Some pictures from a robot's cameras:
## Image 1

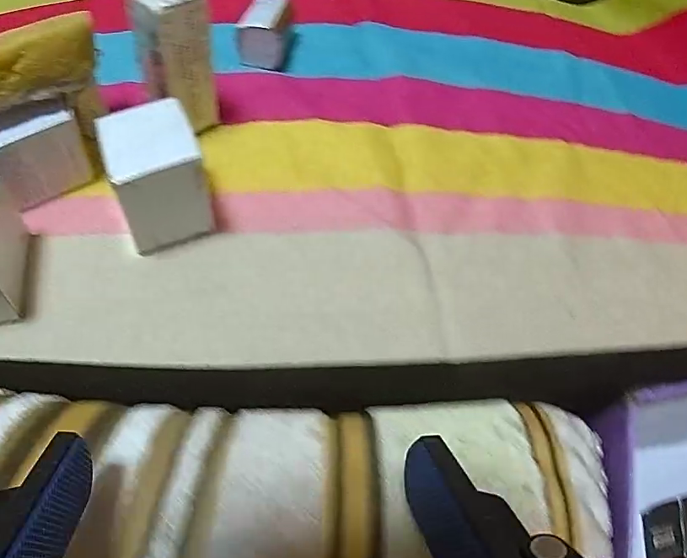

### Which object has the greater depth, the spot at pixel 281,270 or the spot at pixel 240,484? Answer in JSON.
{"estimate": "spot at pixel 281,270"}

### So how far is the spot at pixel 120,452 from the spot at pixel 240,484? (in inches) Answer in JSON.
{"estimate_in": 1.4}

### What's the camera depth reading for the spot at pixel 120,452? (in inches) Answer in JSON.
{"estimate_in": 5.0}

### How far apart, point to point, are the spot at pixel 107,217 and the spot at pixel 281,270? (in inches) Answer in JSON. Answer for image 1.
{"estimate_in": 3.1}

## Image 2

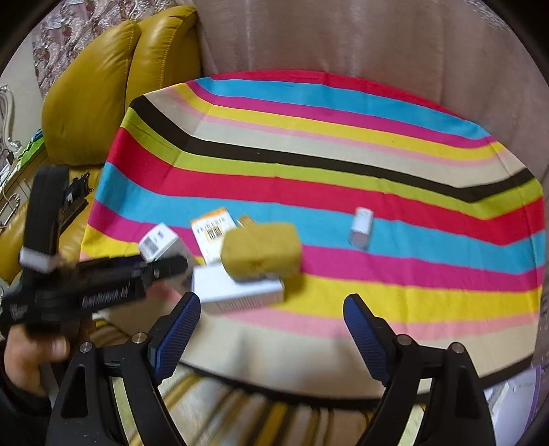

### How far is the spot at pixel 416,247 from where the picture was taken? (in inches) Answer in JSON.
{"estimate_in": 9.5}

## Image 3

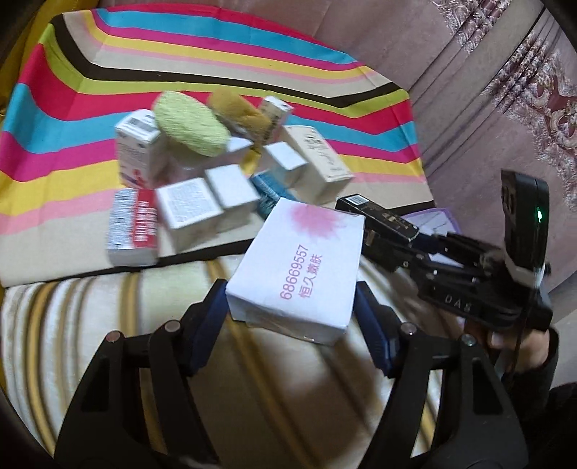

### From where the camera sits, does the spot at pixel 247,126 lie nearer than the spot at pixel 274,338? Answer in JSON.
{"estimate": false}

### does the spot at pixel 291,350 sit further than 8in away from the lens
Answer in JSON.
{"estimate": false}

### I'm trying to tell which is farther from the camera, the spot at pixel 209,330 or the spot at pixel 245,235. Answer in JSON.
{"estimate": "spot at pixel 245,235"}

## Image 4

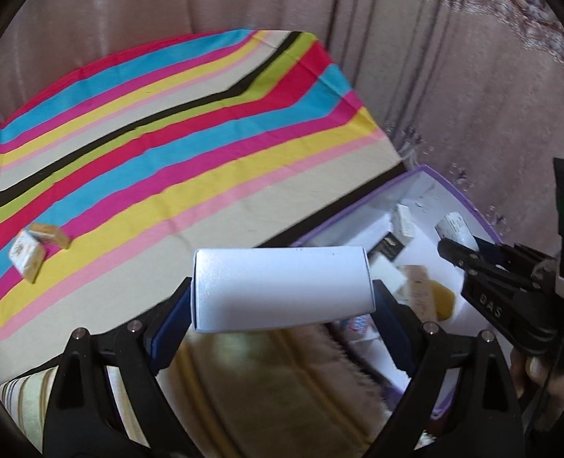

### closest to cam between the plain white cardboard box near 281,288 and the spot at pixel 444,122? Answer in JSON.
{"estimate": "plain white cardboard box near 281,288"}

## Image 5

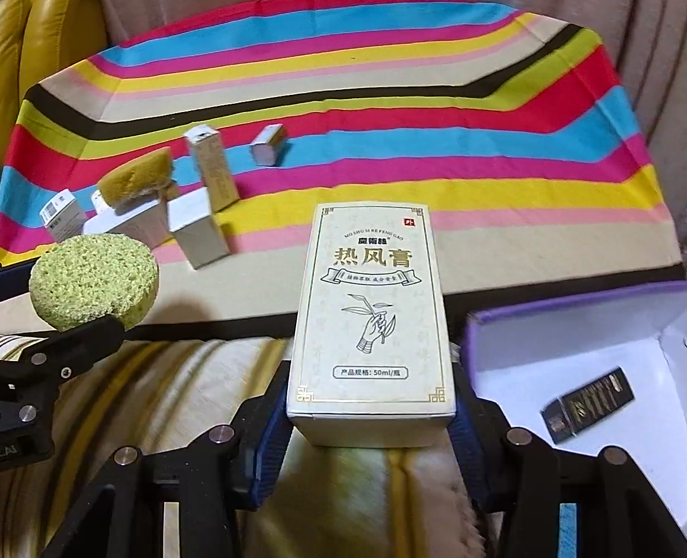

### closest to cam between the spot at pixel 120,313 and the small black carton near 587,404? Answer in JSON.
{"estimate": "spot at pixel 120,313"}

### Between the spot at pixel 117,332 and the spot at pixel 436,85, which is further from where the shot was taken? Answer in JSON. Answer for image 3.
{"estimate": "spot at pixel 436,85"}

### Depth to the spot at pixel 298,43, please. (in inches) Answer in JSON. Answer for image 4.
{"estimate_in": 13.9}

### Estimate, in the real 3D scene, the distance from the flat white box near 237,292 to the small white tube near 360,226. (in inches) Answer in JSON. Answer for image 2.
{"estimate_in": 6.2}

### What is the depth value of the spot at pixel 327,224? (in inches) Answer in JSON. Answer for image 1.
{"estimate_in": 8.5}

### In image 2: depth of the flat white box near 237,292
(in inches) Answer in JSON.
{"estimate_in": 7.0}

